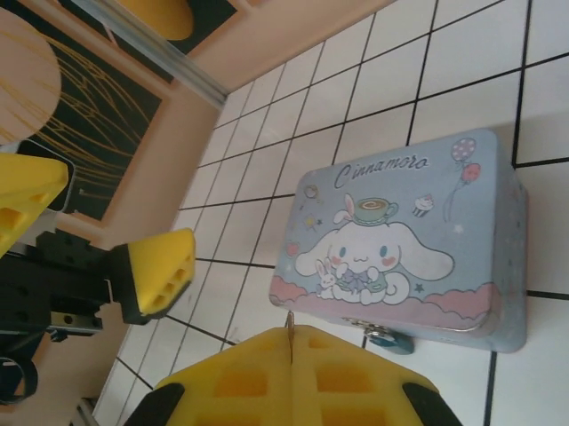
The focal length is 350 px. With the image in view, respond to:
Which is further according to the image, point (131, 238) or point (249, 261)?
point (131, 238)

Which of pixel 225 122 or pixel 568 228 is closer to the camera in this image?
pixel 568 228

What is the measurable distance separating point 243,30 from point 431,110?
47.1cm

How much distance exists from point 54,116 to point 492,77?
720mm

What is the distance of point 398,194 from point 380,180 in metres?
0.023

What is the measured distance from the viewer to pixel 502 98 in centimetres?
30.5

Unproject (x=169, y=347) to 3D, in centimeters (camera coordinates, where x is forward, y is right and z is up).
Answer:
(52.2, -17.2, -19.6)

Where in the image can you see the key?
[290, 323]

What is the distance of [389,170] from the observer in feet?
0.852

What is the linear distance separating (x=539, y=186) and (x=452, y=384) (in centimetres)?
15.5

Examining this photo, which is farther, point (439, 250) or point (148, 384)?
point (148, 384)

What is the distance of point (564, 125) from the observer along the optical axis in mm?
259

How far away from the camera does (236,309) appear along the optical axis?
446 mm

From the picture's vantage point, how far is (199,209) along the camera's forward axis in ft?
2.159

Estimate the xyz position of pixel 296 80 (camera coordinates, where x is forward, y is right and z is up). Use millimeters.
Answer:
(603, 21, 235)

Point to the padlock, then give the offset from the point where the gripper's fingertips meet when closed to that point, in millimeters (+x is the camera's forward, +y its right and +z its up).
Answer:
(388,337), offset (157, 73, -52)

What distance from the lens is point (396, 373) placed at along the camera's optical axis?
0.217 feet

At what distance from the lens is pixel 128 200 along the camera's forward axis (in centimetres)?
73.8

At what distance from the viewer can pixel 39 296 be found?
20.2 centimetres
